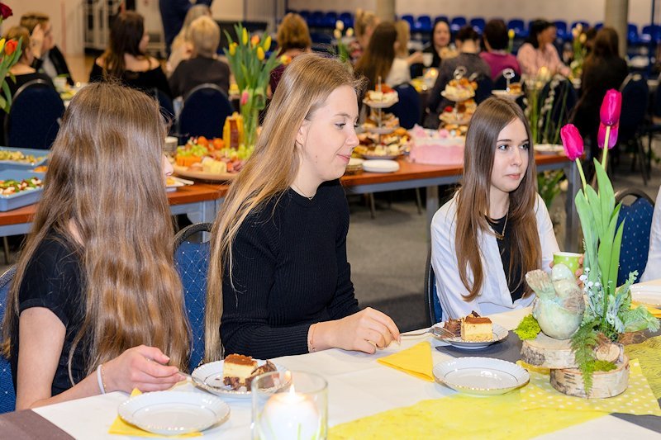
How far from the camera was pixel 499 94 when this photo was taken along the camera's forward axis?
5383 mm

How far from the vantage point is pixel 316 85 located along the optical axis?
202 centimetres

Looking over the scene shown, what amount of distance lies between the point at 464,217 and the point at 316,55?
66 centimetres

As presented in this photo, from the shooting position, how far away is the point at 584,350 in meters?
1.53

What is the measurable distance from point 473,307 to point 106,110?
1.17 meters

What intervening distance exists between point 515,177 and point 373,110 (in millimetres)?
2082

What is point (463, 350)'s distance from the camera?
178 centimetres

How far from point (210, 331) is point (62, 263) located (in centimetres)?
47

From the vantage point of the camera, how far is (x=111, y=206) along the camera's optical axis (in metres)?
1.69

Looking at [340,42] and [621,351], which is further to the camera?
[340,42]

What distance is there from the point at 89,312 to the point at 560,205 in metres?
5.13

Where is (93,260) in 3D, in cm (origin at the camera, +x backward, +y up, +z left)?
(-168, -8, 44)

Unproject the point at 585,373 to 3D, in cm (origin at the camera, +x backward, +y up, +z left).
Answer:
(-152, -26, -43)

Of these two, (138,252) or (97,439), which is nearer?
(97,439)

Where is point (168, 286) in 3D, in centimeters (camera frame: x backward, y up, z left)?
(-178, -13, 32)

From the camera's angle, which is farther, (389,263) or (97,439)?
(389,263)

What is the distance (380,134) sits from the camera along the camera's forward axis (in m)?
4.23

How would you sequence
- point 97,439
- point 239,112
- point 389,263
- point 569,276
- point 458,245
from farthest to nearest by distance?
point 239,112
point 389,263
point 458,245
point 569,276
point 97,439

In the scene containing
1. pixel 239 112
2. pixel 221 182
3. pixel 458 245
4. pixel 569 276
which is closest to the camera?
pixel 569 276

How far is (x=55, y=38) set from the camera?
15.8 m

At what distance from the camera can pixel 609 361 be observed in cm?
155

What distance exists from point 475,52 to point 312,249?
478 cm

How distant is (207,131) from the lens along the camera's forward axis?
5.19 meters
